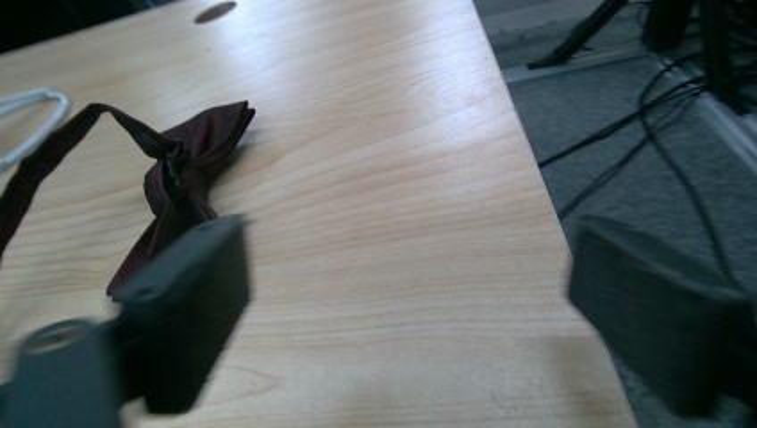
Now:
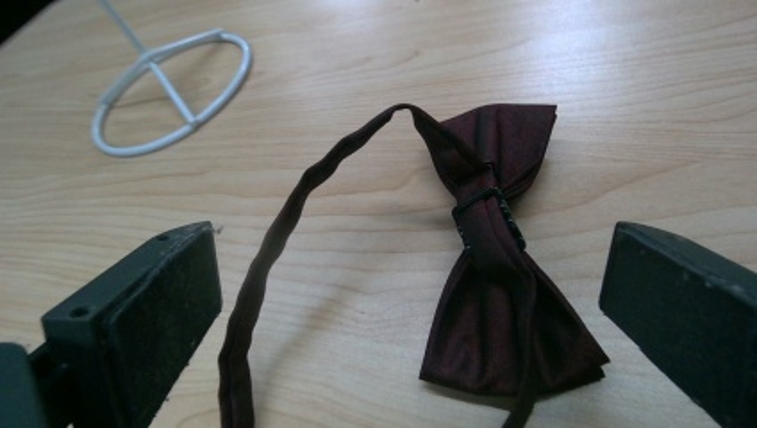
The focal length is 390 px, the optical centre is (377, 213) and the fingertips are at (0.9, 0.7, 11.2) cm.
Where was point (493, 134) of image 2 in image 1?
[204, 126]
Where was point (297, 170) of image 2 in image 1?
[78, 184]
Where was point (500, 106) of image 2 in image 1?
[215, 108]
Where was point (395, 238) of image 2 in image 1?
[135, 216]
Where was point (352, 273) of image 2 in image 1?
[96, 247]
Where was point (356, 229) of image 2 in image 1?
[109, 216]
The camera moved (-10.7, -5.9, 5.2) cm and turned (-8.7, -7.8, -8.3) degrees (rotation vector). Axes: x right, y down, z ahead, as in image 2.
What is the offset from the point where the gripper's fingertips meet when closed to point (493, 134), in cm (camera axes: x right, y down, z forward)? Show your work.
In image 1: (204, 126)
Lens distortion: small
Corrected for the turn = (204, 126) rotated by (8.7, 7.8, 8.3) degrees = (276, 46)
Disparity in x = 276 − 493 = -217 px
Pixels from centre = 276 − 377 = -101 px
Depth = (focal length × move right − pixels from centre × move ahead) ÷ disparity = (390 × (-10.7) − (-101) × 5.2) ÷ (-217) = (-4173 − (-525.2)) ÷ (-217) = -3647.8 ÷ (-217) = 16.8 cm
Right of the camera = (x − centre x) × depth ÷ focal length = (493 − 377) × 16.8 ÷ 390 = 5.0 cm
Down from the camera = (y − centre y) × depth ÷ focal length = (134 − 213) × 16.8 ÷ 390 = -3.4 cm
From the fingertips = (right, down, depth) − fingertips = (5.0, -3.4, 16.8) − (0.9, 0.7, 11.2) = (4.1, -4.1, 5.6) cm
Would the fingertips close on that exact spot? no
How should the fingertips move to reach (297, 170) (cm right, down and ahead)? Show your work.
In image 1: (78, 184)
Lens distortion: small
Corrected for the turn = (78, 184) rotated by (8.7, 7.8, 8.3) degrees = (158, 91)
Disparity in x = 158 − 297 = -139 px
Pixels from centre = 158 − 377 = -219 px
Depth = (focal length × move right − pixels from centre × move ahead) ÷ disparity = (390 × (-10.7) − (-219) × 5.2) ÷ (-139) = (-4173 − (-1138.8)) ÷ (-139) = -3034.2 ÷ (-139) = 21.8 cm
Right of the camera = (x − centre x) × depth ÷ focal length = (297 − 377) × 21.8 ÷ 390 = -4.5 cm
Down from the camera = (y − centre y) × depth ÷ focal length = (170 − 213) × 21.8 ÷ 390 = -2.4 cm
From the fingertips = (right, down, depth) − fingertips = (-4.5, -2.4, 21.8) − (0.9, 0.7, 11.2) = (-5.4, -3.1, 10.6) cm
Would the fingertips close on that exact spot? no
